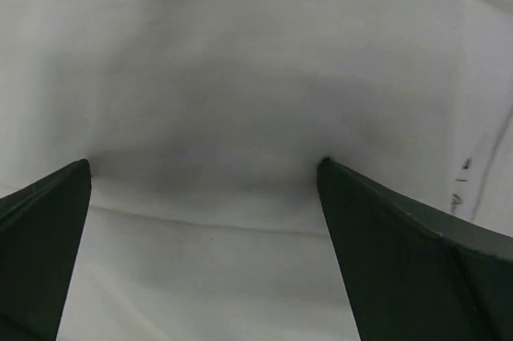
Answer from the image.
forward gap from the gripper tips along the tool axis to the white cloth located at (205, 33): 3.4 centimetres
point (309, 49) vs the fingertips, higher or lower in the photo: higher
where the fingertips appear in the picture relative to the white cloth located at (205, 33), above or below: below
